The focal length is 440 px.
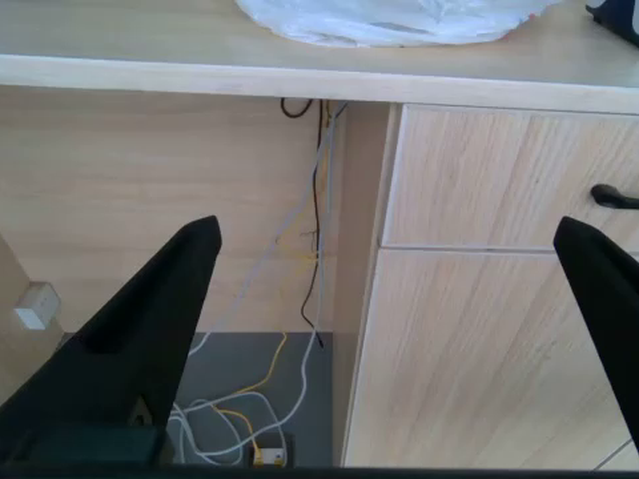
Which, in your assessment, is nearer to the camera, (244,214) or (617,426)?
(617,426)

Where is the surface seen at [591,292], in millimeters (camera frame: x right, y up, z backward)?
(69, -13, -107)

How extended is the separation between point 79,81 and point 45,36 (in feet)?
0.14

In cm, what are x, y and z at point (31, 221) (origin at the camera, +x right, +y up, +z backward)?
(-62.8, 3.9, -102.0)

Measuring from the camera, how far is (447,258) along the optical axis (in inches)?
15.24

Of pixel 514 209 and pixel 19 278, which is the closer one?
pixel 514 209

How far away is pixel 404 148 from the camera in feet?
1.04

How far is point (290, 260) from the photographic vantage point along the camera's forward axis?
1.07m

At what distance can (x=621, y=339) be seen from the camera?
0.09m

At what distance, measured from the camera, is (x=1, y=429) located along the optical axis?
2.59 inches

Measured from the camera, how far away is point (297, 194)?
3.096 ft

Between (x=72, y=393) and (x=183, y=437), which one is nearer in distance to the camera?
(x=72, y=393)

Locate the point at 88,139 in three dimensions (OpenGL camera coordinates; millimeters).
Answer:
(-440, 192, -886)

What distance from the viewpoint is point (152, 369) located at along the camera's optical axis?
0.290 feet

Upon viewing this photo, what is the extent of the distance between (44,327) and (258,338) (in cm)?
51.9

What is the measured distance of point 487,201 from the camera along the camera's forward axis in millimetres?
343

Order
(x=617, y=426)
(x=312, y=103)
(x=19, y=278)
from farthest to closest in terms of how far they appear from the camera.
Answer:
1. (x=19, y=278)
2. (x=312, y=103)
3. (x=617, y=426)

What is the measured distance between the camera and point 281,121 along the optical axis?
84.3cm

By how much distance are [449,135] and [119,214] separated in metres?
0.87

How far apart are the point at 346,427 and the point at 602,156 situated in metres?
0.49

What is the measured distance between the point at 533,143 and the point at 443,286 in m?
0.16

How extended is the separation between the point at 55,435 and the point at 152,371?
0.078 feet

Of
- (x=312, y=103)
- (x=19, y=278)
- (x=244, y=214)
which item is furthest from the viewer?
(x=19, y=278)
